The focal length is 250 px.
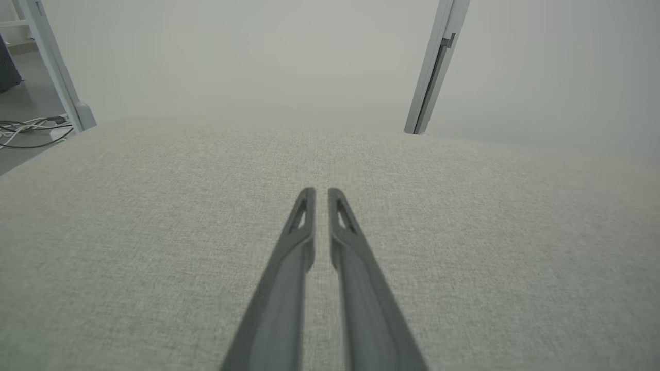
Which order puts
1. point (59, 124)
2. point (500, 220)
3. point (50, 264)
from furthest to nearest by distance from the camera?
point (59, 124), point (500, 220), point (50, 264)

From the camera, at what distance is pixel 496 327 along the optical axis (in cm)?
16.7

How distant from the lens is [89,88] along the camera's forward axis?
72.3cm

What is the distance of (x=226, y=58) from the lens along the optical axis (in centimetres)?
65.2

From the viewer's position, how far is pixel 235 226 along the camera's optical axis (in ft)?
0.721

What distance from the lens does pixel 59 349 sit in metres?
0.139

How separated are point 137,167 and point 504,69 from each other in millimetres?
800

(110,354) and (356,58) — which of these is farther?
(356,58)

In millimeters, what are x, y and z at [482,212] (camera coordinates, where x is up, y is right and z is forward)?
(-36, 157, 255)

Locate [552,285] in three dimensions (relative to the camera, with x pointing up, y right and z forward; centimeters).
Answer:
(-8.6, 17.7, 19.2)

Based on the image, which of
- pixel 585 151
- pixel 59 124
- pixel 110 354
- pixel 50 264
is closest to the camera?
pixel 110 354

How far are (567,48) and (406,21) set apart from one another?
40.8 cm

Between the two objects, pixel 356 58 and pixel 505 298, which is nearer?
pixel 505 298

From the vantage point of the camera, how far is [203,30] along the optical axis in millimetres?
616

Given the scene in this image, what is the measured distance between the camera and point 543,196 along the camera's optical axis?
0.289 metres

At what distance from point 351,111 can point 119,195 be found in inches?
22.96

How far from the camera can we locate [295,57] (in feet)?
2.116

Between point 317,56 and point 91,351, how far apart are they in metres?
0.658

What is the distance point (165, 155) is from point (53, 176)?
4.58 inches

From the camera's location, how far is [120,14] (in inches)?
23.55

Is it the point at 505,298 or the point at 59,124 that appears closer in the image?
the point at 505,298

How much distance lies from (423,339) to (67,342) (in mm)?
221

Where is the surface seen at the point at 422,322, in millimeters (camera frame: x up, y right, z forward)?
(-98, 63, 167)
